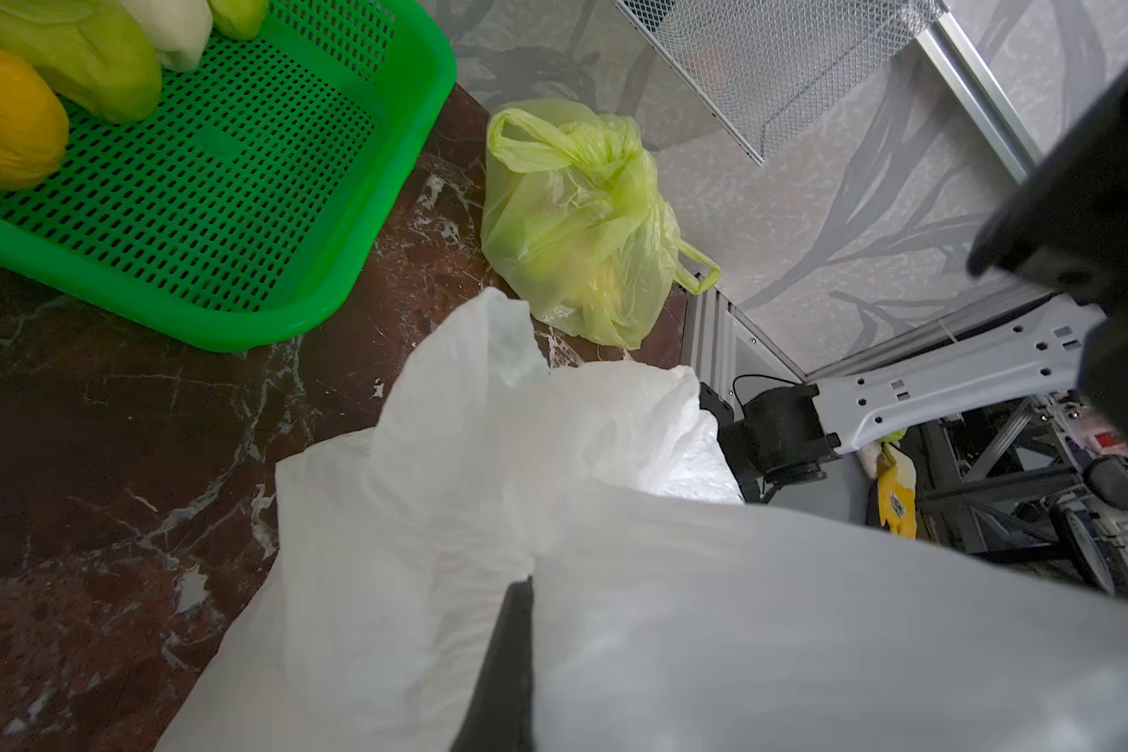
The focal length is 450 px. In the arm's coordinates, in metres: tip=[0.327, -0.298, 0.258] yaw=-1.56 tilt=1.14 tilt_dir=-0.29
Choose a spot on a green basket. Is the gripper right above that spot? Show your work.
Green basket: at (205, 218)
Going straight down, the gripper lands at: (322, 643)
Gap right in the image ≈ -0.145 m
Gap up in the image ≈ 0.246 m
Image right, in the arm's axes = (cos(yaw), sin(yaw)) = (cos(-1.56), sin(-1.56)) = (0.011, -1.000)
Image up, in the arm's axes = (-sin(yaw), cos(yaw)) = (1.000, 0.011)
Move = gap right × image right + gap up × image up = -0.145 × (0.011, -1.000) + 0.246 × (1.000, 0.011) = (0.244, 0.148) m
New position = tip + move = (0.327, -0.298) + (0.244, 0.148) = (0.571, -0.150) m
Length of the move = √(0.244² + 0.148²) = 0.285 m
Lined up (within 0.02 m)? 0.285 ≥ 0.02, so no
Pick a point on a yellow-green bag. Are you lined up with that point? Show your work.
Yellow-green bag: at (580, 229)
Going straight down, the gripper lands at: (322, 643)
Gap right in the image ≈ 0.134 m
Gap up in the image ≈ 0.318 m
Image right, in the arm's axes = (cos(yaw), sin(yaw)) = (cos(-1.56), sin(-1.56)) = (0.011, -1.000)
Image up, in the arm's axes = (-sin(yaw), cos(yaw)) = (1.000, 0.011)
Move = gap right × image right + gap up × image up = 0.134 × (0.011, -1.000) + 0.318 × (1.000, 0.011) = (0.319, -0.131) m
New position = tip + move = (0.327, -0.298) + (0.319, -0.131) = (0.646, -0.429) m
Length of the move = √(0.319² + (-0.131)²) = 0.345 m
Lined up (within 0.02 m)? 0.345 ≥ 0.02, so no
